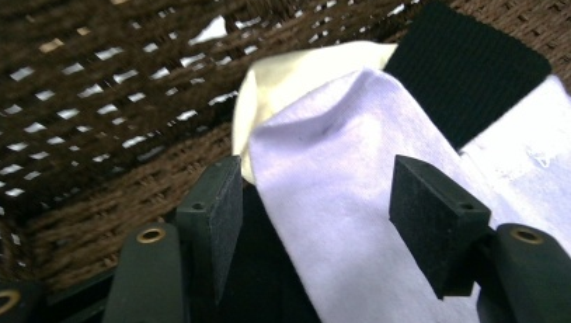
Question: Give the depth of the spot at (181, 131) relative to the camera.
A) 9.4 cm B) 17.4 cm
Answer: B) 17.4 cm

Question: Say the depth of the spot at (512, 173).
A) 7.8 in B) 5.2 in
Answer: B) 5.2 in

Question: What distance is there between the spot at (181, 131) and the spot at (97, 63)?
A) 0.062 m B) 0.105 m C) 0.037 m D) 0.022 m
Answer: A) 0.062 m

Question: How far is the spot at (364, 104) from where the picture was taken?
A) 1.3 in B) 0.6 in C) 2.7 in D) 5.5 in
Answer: D) 5.5 in

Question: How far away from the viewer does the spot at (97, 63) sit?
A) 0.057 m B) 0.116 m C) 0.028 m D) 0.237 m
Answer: B) 0.116 m

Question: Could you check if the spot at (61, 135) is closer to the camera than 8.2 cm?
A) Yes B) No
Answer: B) No

